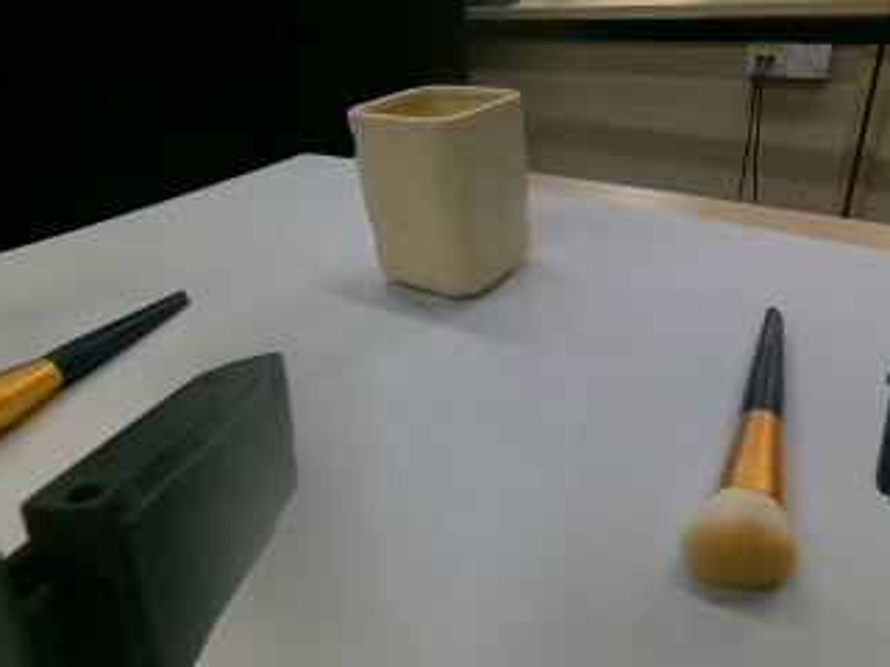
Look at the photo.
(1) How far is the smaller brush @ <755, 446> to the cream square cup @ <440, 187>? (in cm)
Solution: 20.5
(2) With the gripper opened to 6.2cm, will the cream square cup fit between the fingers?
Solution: No
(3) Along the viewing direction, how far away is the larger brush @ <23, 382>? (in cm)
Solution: 29.0
